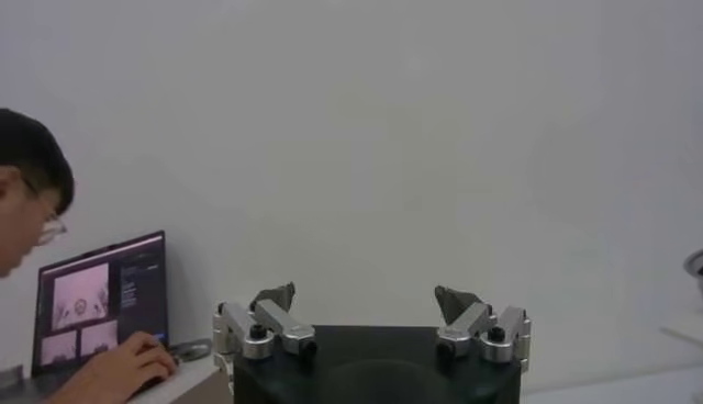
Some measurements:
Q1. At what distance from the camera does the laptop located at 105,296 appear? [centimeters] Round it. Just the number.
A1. 76

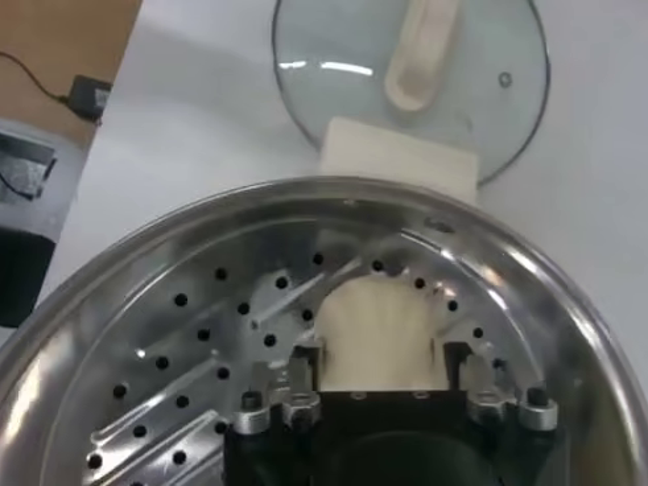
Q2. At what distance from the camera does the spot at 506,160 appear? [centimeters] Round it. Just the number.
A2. 42

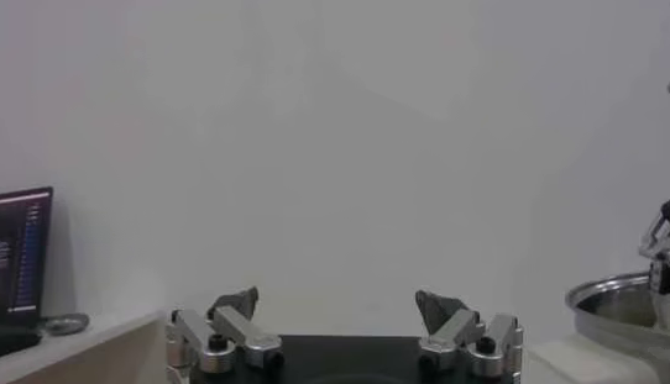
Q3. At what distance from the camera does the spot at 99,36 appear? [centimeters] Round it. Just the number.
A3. 75

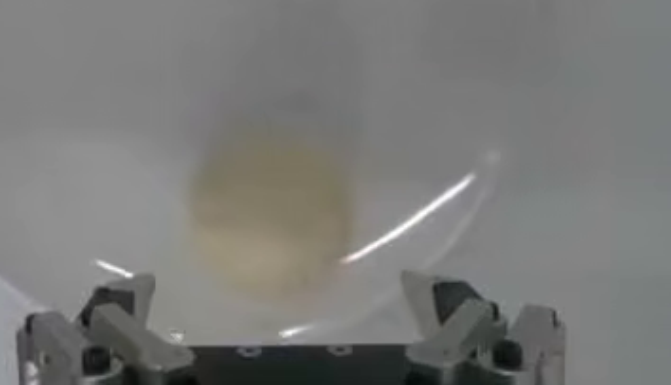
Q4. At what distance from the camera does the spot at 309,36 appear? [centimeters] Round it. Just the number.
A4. 31

